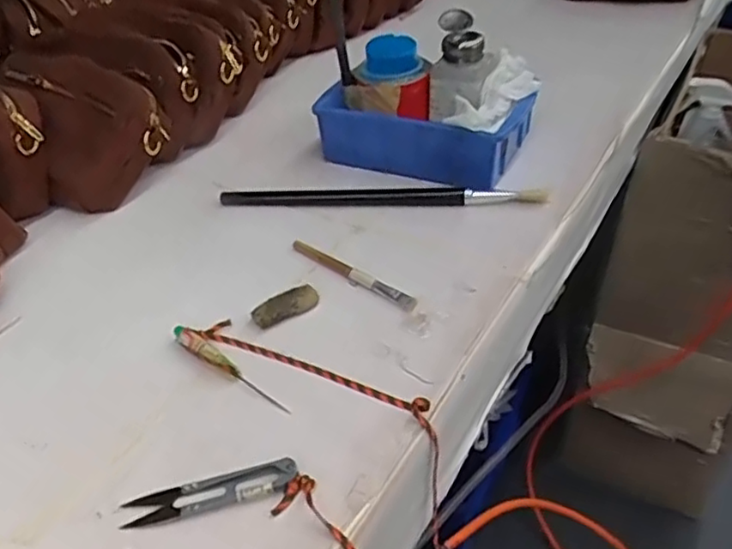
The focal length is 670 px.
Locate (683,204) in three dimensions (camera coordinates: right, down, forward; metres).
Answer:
(0.380, -0.084, 0.804)

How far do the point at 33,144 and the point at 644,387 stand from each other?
88.1 centimetres

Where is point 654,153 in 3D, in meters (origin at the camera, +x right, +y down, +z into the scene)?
(0.329, -0.138, 0.764)

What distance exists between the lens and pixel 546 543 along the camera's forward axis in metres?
1.185

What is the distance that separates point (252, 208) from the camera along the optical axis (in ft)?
2.051

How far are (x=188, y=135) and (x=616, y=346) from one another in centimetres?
69.7

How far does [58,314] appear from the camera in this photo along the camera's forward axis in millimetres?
529

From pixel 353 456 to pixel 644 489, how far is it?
3.420ft

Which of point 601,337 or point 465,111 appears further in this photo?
point 601,337

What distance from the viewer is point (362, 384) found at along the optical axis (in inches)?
17.51

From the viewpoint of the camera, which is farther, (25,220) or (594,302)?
(594,302)

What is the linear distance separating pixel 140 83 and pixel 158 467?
0.417 meters

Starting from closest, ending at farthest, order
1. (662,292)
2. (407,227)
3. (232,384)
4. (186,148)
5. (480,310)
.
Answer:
1. (232,384)
2. (480,310)
3. (407,227)
4. (186,148)
5. (662,292)

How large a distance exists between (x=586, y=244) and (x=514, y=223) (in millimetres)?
200

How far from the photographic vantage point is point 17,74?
673 mm

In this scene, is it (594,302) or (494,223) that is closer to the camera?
(494,223)

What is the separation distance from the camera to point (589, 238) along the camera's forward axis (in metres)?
0.759

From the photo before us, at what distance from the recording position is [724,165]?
0.771 meters

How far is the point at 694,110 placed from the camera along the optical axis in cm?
106.2

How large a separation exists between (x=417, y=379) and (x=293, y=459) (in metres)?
0.102

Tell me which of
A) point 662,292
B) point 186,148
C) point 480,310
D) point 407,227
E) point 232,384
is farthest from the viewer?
point 662,292

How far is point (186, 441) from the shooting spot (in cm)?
41.8

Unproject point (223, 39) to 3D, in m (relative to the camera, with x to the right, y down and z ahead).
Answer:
(-0.161, -0.267, 0.750)
